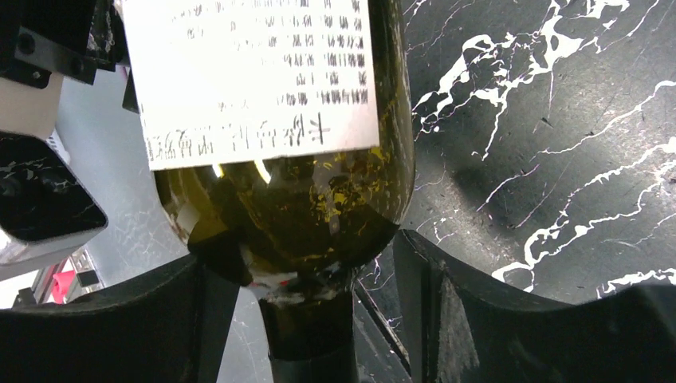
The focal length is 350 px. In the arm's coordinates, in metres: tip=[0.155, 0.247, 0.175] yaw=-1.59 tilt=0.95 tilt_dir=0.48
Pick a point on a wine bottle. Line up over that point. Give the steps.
Wine bottle: pixel (287, 215)
Spot straight below the gripper: (436, 203)
Error right in the picture ≈ 0.037 m (measured in the arm's xy plane; from this camera angle, the point appears left of the landing spot)
Error up in the picture ≈ 0.019 m (measured in the arm's xy plane; from this camera angle, the point appears below the landing spot)
Picture right, in the arm's axes = (cos(yaw), sin(yaw)) = (cos(-1.59), sin(-1.59)) = (-0.019, -1.000)
Picture up, in the arm's axes = (-sin(yaw), cos(yaw)) = (1.000, -0.019)
Move = error right * picture right + error up * picture up = 0.037 * (-0.019, -1.000) + 0.019 * (1.000, -0.019) = (0.018, -0.037) m
Goal = tip + move = (0.155, 0.247) + (0.018, -0.037) = (0.173, 0.210) m
Length of the move = sqrt(0.018^2 + (-0.037)^2) = 0.041 m
Lined up before the move (within 0.02 m)? 0.041 >= 0.02, so no
